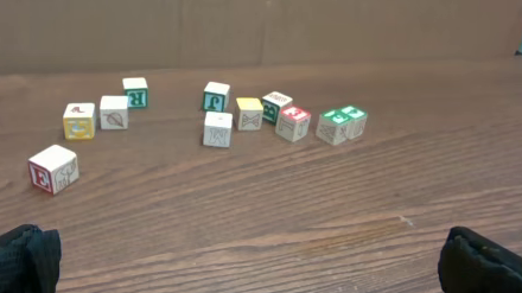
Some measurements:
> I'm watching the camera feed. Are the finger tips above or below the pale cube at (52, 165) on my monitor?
below
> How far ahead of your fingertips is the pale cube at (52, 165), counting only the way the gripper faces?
8.3 in
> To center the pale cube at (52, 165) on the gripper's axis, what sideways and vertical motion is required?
left by 6.3 in; down by 4.7 in
